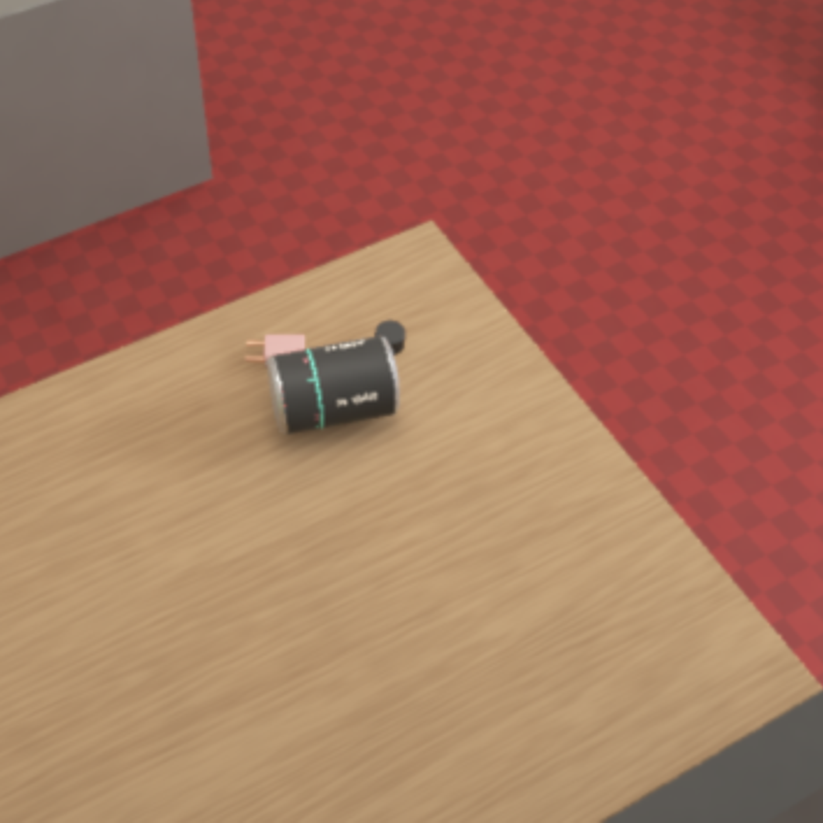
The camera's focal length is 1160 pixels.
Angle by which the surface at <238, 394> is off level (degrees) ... 0 deg
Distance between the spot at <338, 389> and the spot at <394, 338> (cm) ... 11.6 cm
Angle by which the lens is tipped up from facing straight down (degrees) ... 35 deg
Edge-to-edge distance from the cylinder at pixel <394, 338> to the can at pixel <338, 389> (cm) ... 2.0 cm
